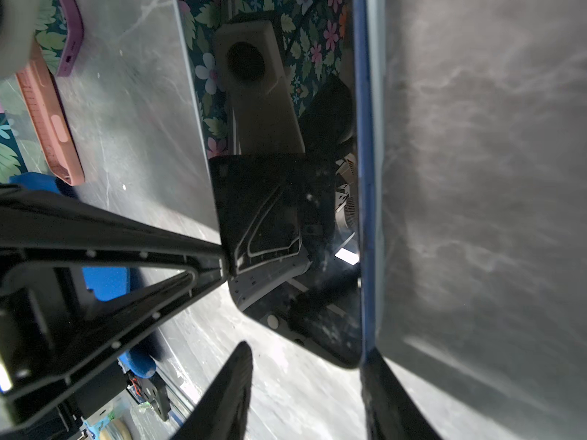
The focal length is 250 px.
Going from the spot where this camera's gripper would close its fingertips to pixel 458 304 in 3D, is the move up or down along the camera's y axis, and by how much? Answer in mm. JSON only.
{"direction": "up", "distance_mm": 23}

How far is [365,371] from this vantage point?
0.276 feet

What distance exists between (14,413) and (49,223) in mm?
57

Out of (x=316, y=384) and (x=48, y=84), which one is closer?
(x=316, y=384)

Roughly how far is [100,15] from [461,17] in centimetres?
18.4

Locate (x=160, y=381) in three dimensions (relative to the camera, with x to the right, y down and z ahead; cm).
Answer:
(-16.2, 18.6, 31.4)

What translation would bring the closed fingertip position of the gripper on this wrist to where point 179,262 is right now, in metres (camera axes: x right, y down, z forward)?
(-0.049, -0.032, 0.007)

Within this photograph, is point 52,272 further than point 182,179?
No

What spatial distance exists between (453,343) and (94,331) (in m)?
0.133

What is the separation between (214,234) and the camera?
14.4 centimetres

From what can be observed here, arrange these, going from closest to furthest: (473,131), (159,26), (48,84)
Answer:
(473,131)
(159,26)
(48,84)

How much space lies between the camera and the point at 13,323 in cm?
8.3

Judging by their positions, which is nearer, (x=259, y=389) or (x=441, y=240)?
(x=441, y=240)

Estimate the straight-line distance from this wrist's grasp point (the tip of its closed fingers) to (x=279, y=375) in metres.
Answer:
0.069

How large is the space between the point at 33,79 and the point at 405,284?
310 millimetres

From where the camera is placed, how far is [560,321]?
0.200ft

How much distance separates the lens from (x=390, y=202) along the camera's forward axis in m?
0.077

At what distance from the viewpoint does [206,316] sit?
7.32 inches

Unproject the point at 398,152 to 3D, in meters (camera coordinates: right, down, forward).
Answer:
(0.031, -0.019, 0.071)

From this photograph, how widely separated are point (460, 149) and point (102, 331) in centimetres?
13.8

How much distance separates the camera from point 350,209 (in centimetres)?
8.1

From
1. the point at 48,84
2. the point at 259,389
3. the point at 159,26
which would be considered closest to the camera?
the point at 159,26

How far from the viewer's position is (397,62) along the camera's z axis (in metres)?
0.064

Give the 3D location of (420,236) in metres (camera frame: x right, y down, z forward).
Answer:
(0.039, 0.005, 0.075)

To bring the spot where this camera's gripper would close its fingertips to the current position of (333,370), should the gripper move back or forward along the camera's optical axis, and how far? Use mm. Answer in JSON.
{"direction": "forward", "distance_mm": 24}

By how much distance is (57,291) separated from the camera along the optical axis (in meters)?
0.092

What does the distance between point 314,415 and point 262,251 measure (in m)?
0.104
